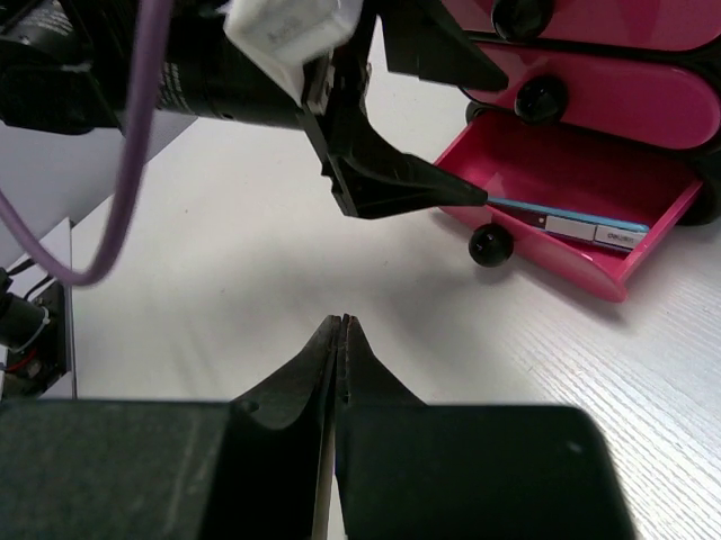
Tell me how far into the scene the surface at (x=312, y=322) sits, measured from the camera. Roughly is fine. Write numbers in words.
Fifteen inches.
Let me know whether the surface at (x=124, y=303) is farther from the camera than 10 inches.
Yes.
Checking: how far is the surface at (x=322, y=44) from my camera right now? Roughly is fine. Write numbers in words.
Six inches.
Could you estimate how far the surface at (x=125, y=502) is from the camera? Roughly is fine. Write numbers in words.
One inch.
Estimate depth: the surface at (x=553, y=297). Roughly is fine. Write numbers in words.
Eleven inches.
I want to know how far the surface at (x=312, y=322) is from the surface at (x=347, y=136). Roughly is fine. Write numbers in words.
Eight inches.
